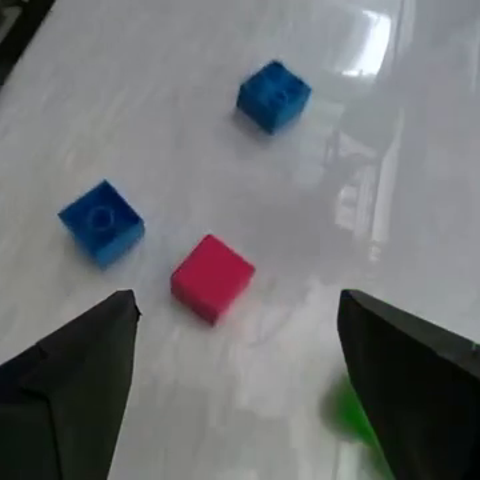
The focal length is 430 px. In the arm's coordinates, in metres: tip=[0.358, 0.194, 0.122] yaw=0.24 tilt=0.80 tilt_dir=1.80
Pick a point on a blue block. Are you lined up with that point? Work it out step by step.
Blue block: at (274, 95)
Spot straight below the gripper: (210, 379)
Gap right in the image ≈ 0.039 m
Gap up in the image ≈ 0.158 m
Image right, in the arm's axes = (cos(yaw), sin(yaw)) = (cos(0.24), sin(0.24)) = (0.971, 0.238)
Image up, in the arm's axes = (-sin(yaw), cos(yaw)) = (-0.238, 0.971)
Move = gap right · image right + gap up · image up = 0.039 · (0.971, 0.238) + 0.158 · (-0.238, 0.971) = (0.000, 0.163) m
New position = tip + move = (0.358, 0.194) + (0.000, 0.163) = (0.358, 0.357) m
Distance to move = √(0.000² + 0.163²) = 0.163 m
Lined up (within 0.02 m)? 0.163 ≥ 0.02, so no
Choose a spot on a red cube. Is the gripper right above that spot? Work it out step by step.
Red cube: at (211, 278)
Spot straight below the gripper: (210, 379)
Gap right in the image ≈ 0.000 m
Gap up in the image ≈ 0.041 m
Image right, in the arm's axes = (cos(yaw), sin(yaw)) = (cos(0.24), sin(0.24)) = (0.971, 0.238)
Image up, in the arm's axes = (-sin(yaw), cos(yaw)) = (-0.238, 0.971)
Move = gap right · image right + gap up · image up = 0.000 · (0.971, 0.238) + 0.041 · (-0.238, 0.971) = (-0.010, 0.040) m
New position = tip + move = (0.358, 0.194) + (-0.010, 0.040) = (0.348, 0.234) m
Distance to move = √((-0.010)² + 0.040²) = 0.041 m
Lined up (within 0.02 m)? 0.041 ≥ 0.02, so no
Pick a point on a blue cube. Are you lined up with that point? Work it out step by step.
Blue cube: at (104, 224)
Spot straight below the gripper: (210, 379)
Gap right in the image ≈ -0.054 m
Gap up in the image ≈ 0.072 m
Image right, in the arm's axes = (cos(yaw), sin(yaw)) = (cos(0.24), sin(0.24)) = (0.971, 0.238)
Image up, in the arm's axes = (-sin(yaw), cos(yaw)) = (-0.238, 0.971)
Move = gap right · image right + gap up · image up = -0.054 · (0.971, 0.238) + 0.072 · (-0.238, 0.971) = (-0.070, 0.057) m
New position = tip + move = (0.358, 0.194) + (-0.070, 0.057) = (0.288, 0.251) m
Distance to move = √((-0.070)² + 0.057²) = 0.090 m
Lined up (within 0.02 m)? 0.090 ≥ 0.02, so no
